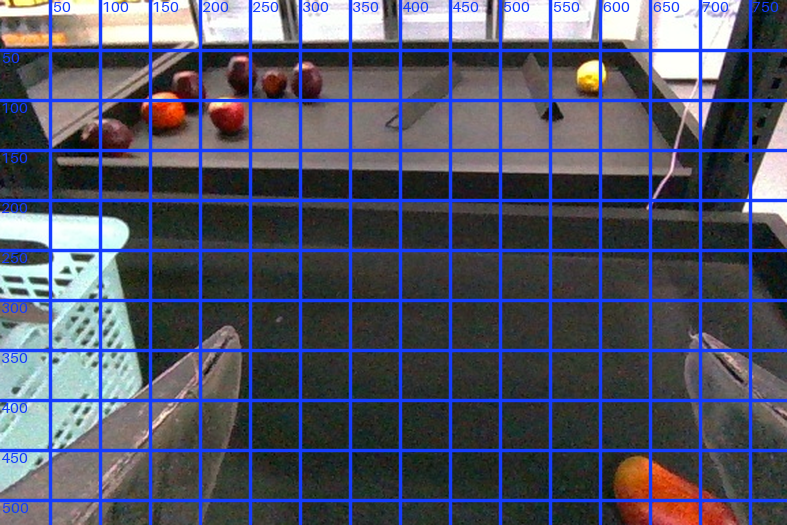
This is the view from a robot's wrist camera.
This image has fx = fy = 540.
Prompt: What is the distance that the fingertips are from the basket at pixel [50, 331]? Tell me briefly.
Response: 42.6 cm in a straight line.

